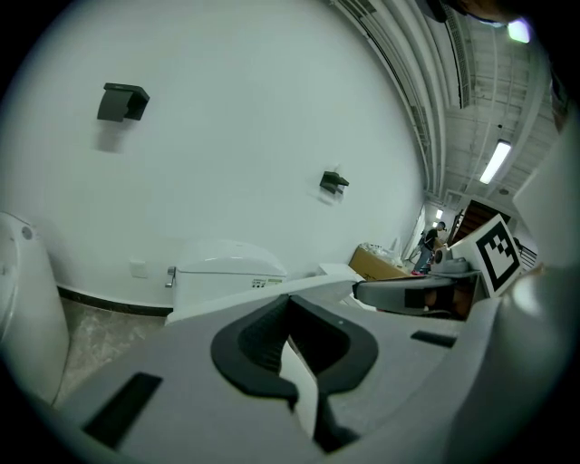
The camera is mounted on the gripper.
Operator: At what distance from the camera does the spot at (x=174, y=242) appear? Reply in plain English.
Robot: About 0.528 m.
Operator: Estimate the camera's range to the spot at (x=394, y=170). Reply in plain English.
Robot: I'd say 1.385 m.
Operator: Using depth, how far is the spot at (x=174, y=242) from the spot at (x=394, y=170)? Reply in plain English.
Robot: My estimate is 2.189 m.
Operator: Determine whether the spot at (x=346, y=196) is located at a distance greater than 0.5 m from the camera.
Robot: yes
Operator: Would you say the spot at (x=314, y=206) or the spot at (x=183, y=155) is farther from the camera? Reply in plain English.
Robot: I think the spot at (x=314, y=206).
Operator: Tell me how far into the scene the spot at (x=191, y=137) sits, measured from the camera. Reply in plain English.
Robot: Somewhere near 0.420 m.
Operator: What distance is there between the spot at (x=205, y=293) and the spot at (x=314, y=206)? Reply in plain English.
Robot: It's about 0.761 m.
